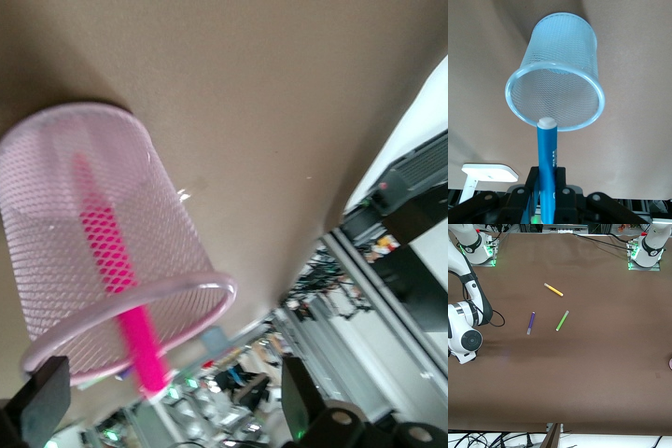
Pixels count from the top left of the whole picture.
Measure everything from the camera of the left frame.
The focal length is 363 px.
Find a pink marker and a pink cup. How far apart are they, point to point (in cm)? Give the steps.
Pink marker: pixel (115, 281), depth ≈ 14.0 cm
Pink cup: pixel (48, 200), depth ≈ 14.8 cm
Gap in the image plane ≈ 4.3 cm
Depth gap = 14.8 - 14.0 = 0.8 cm
Straight-line distance = sqrt(gap in the image plane^2 + depth gap^2) = sqrt(4.3^2 + 0.8^2) = 4.4 cm
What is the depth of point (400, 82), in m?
0.35
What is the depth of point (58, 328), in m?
0.13
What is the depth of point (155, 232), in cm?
15.4
